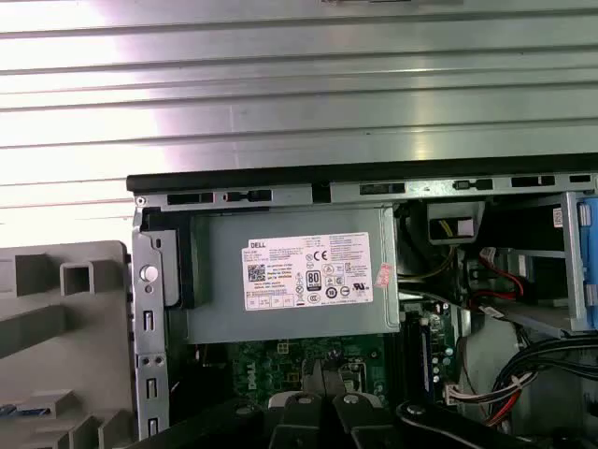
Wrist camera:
(1) how far apart the power supply located at <217, 282> and the point at <526, 320>
Solution: 8.8 inches
(2) how far apart the slats located at <281, 94> and the point at <361, 259>
Solution: 9.2 inches
(3) how far apart the point at <230, 103> and the point at <435, 286>
Solution: 11.1 inches
(4) how far apart the point at <534, 114> and the point at <76, 92>
Solution: 19.1 inches
(5) Report the depth value at the point at <570, 359>.
Solution: 12.0 inches
(6) Can you tell how far the slats located at <281, 94> is from the camera?
Solution: 15.2 inches
(7) Answer this for the image: the point at <534, 114> closer to the camera than the point at <361, 259>?
Solution: no
